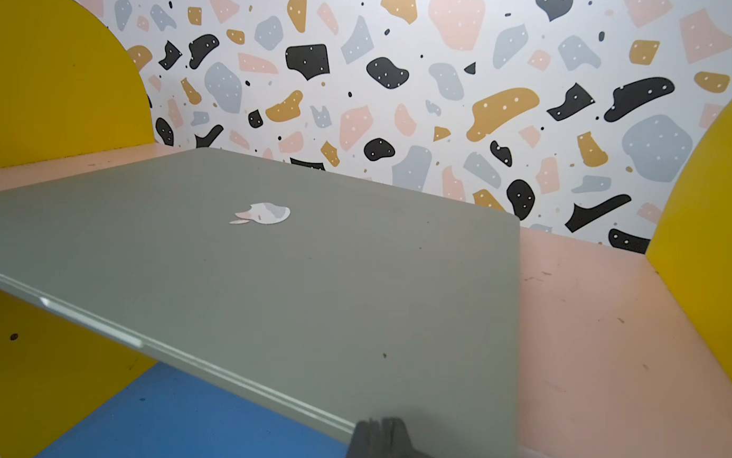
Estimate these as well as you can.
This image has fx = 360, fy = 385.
estimated depth of the laptop lid at pixel (265, 273) (cm): 16.6
closer to viewer the surface at (116, 442) vs the surface at (565, 299): surface at (565, 299)
the surface at (155, 31) depth (from camera) (cm): 48.8
the surface at (665, 166) z-depth (cm): 30.6
